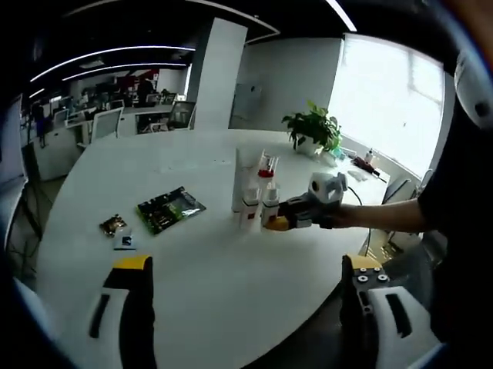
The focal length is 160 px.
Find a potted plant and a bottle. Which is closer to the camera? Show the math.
Potted plant: pixel (312, 131), depth ≈ 91.4 cm
Bottle: pixel (271, 199), depth ≈ 31.1 cm
Depths: 31.1 < 91.4
Closer to the camera: bottle
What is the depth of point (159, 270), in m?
0.23
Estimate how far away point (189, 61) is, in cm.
423.3
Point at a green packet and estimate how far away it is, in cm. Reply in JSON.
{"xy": [177, 205], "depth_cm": 38.4}
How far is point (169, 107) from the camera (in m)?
2.39
